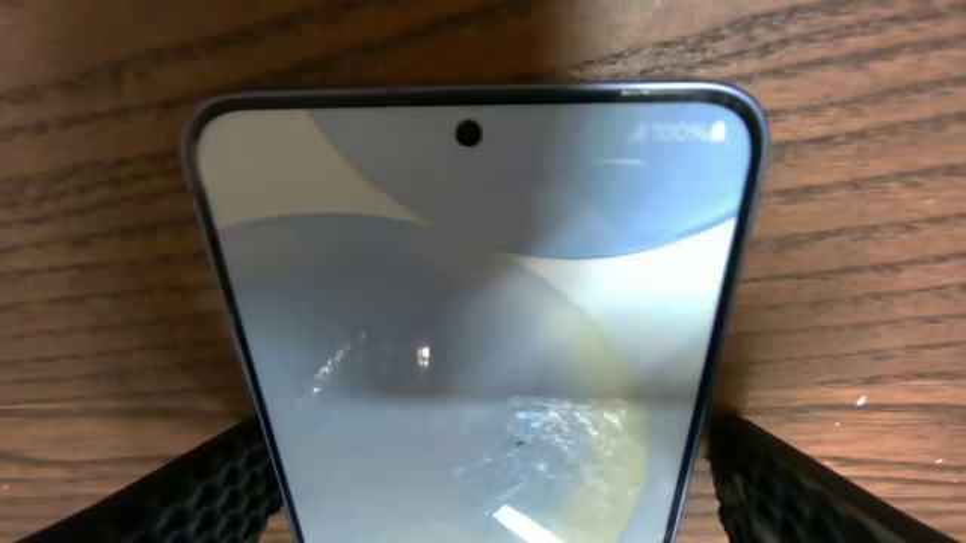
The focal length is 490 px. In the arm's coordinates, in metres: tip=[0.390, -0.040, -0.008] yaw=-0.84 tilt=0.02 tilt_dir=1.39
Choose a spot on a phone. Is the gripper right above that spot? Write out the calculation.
Phone: at (477, 239)
Going straight down, the gripper lands at: (479, 445)
Error right in the image ≈ 0.000 m
Error up in the image ≈ 0.045 m
Image right, in the arm's axes = (cos(yaw), sin(yaw)) = (cos(-0.84), sin(-0.84)) = (0.667, -0.745)
Image up, in the arm's axes = (-sin(yaw), cos(yaw)) = (0.745, 0.667)
Move = error right × image right + error up × image up = 0.000 × (0.667, -0.745) + 0.045 × (0.745, 0.667) = (0.034, 0.030) m
New position = tip + move = (0.390, -0.040) + (0.034, 0.030) = (0.424, -0.010) m
Length of the move = √(0.034² + 0.030²) = 0.045 m
Lined up (within 0.02 m)? 0.045 ≥ 0.02, so no
